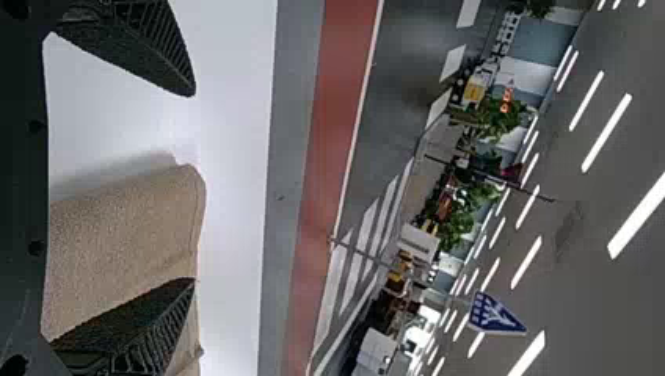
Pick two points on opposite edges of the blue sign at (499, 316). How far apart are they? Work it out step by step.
True size ~ 43.3 cm
Edge pixels: (470, 309), (519, 321)
Apparent size = sqrt((519 - 470)**2 + (321 - 309)**2) = 50 px
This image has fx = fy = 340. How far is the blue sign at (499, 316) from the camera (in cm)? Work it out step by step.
Distance = focal length * true size / apparent size = 340 * 43.3 / 50 = 294.4 cm
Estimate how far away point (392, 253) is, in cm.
833.5
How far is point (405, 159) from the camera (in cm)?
606.5
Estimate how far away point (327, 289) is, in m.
4.47
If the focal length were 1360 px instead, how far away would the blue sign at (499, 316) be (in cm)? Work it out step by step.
Distance = focal length * true size / apparent size = 1360 * 43.3 / 50 = 1177.8 cm
